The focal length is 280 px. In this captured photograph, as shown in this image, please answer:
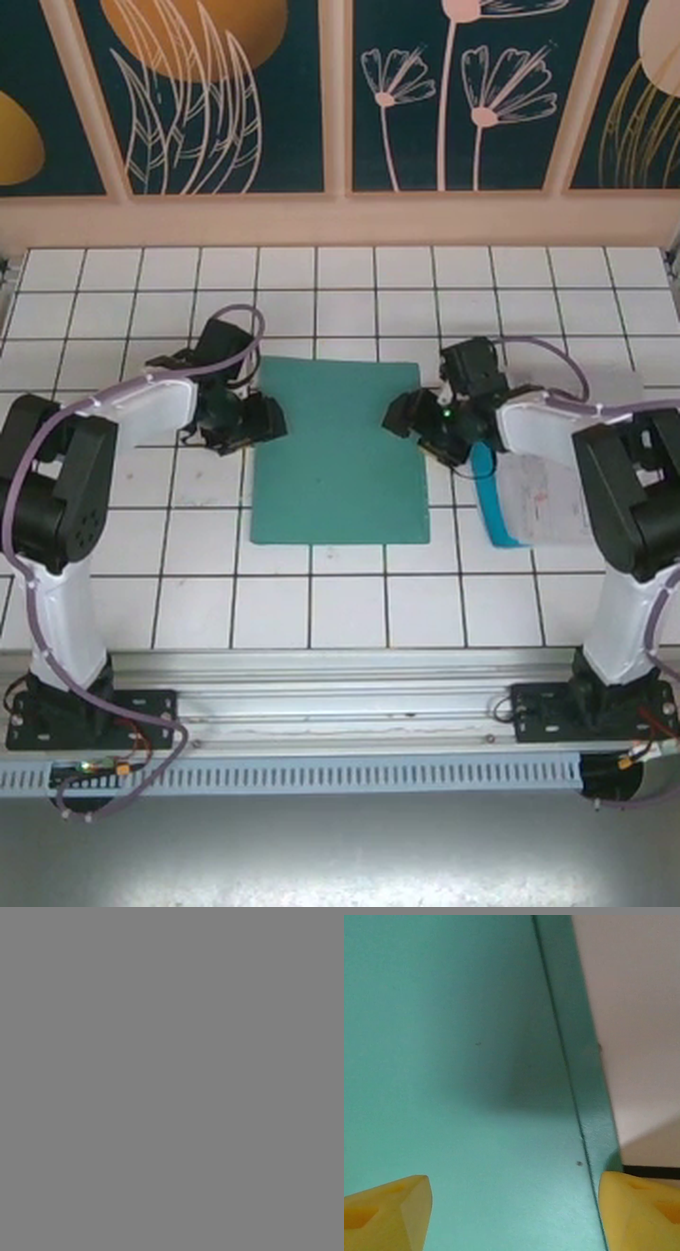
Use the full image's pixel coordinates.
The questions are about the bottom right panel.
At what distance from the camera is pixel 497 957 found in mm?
100

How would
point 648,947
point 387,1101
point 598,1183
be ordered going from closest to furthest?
point 648,947, point 598,1183, point 387,1101

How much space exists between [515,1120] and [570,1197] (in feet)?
0.117

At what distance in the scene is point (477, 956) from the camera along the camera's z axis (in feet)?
0.346

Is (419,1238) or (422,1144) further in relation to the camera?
(422,1144)

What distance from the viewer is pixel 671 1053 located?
0.248 feet

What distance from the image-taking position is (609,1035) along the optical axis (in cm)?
8.4

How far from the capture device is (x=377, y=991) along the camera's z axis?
147mm

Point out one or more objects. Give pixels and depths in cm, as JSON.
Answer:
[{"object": "cover", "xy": [445, 1055], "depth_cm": 12.5}]

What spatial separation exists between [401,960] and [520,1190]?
0.391 ft

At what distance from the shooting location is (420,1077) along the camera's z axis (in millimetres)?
138

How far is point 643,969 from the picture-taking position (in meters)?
0.075

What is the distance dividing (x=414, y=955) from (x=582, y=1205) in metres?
0.127

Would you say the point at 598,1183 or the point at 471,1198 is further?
the point at 471,1198

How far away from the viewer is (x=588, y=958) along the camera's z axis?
0.272 ft

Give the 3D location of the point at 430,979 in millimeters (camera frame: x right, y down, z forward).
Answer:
(-36, -46, 122)

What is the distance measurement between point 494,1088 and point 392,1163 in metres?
0.101

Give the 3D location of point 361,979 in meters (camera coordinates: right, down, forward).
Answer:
(-0.084, -0.058, 0.153)
